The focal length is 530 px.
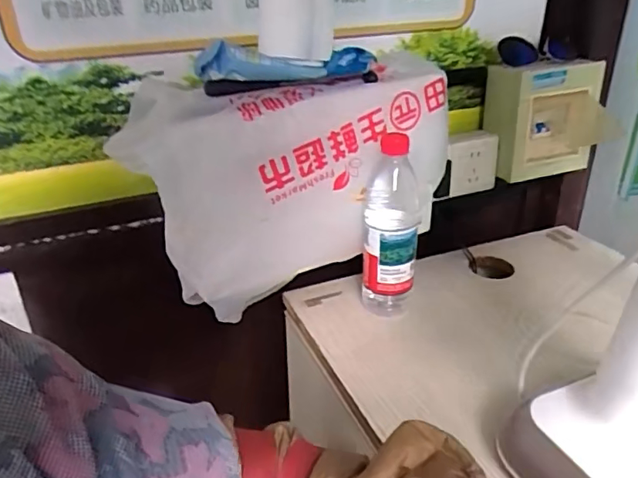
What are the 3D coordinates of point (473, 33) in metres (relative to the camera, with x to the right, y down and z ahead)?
(0.219, -0.292, 0.751)

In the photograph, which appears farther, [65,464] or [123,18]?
[123,18]

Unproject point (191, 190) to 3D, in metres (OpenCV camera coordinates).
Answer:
(-0.132, -0.051, 0.548)

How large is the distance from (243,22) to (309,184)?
20.2 centimetres

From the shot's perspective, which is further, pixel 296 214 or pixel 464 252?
pixel 464 252

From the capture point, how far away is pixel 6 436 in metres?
0.194

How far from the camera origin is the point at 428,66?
621mm

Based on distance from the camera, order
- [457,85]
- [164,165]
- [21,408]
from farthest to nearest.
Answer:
[457,85] → [164,165] → [21,408]

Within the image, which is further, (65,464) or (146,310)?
(146,310)

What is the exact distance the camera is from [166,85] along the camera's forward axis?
0.589 metres

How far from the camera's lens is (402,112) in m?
0.597

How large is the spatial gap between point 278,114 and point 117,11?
0.204m

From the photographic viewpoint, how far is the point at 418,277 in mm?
745

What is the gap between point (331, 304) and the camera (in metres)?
0.688

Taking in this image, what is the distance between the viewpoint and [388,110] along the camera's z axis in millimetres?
587

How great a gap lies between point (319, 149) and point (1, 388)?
0.406m

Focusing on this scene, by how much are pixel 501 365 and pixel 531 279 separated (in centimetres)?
22.7

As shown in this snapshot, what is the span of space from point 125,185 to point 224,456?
1.376ft

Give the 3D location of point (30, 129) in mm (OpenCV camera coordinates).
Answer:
(-311, -118, 571)

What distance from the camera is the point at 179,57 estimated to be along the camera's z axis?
0.586 metres

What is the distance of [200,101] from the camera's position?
540 millimetres

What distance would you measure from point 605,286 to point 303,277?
38.9 cm

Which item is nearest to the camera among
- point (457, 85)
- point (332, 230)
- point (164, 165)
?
point (164, 165)
